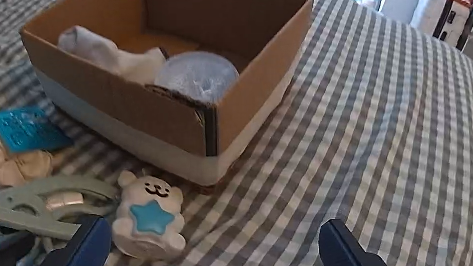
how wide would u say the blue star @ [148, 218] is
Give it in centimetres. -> approximately 2.6 cm
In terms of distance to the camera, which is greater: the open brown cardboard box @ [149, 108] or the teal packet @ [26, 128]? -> the teal packet
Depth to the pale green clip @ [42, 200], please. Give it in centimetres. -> approximately 20.2 cm
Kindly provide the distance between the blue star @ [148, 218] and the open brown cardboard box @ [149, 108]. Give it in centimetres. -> approximately 7.2 cm
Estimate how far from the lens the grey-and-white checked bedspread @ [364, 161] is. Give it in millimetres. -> approximately 249 mm
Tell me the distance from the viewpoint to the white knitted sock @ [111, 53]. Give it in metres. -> approximately 0.269 m
